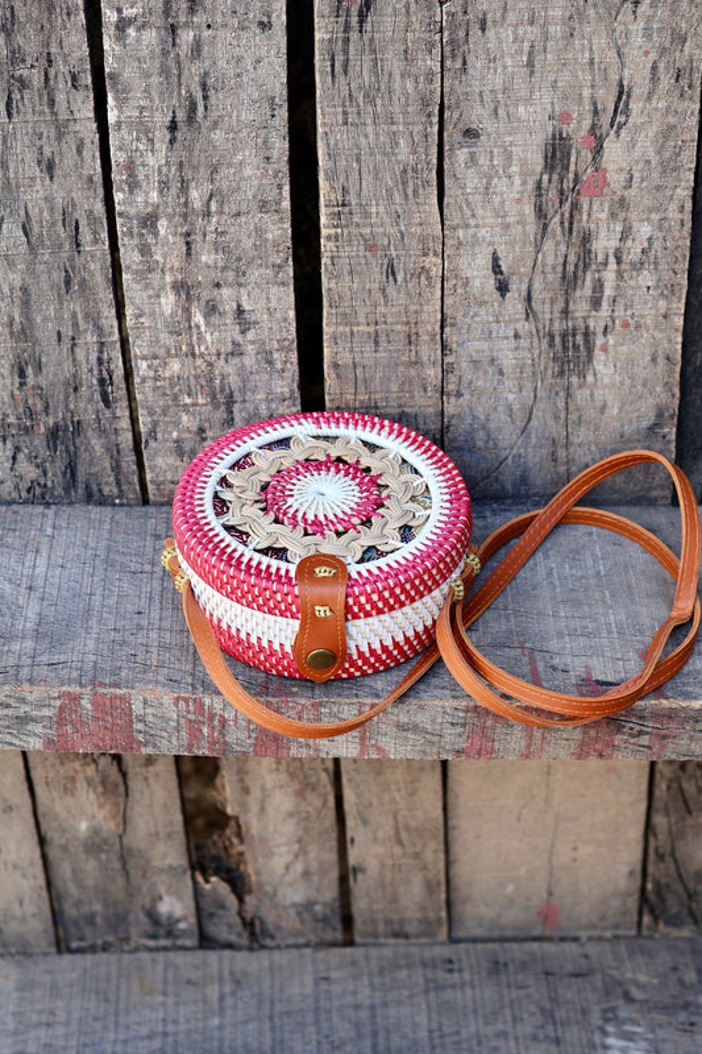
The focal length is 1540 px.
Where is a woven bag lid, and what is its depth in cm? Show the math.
Position in the image: (323, 513)
Opposite edges: (173, 513), (468, 513)
Span in the image = 468 - 173 = 295 px
Actual span ≈ 20.0 cm
Depth = focal length × actual span / span in the image = 1540 × 20.0 / 295 = 104.4 cm
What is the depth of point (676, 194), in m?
1.077
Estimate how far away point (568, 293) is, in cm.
111.0
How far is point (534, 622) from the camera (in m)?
1.077
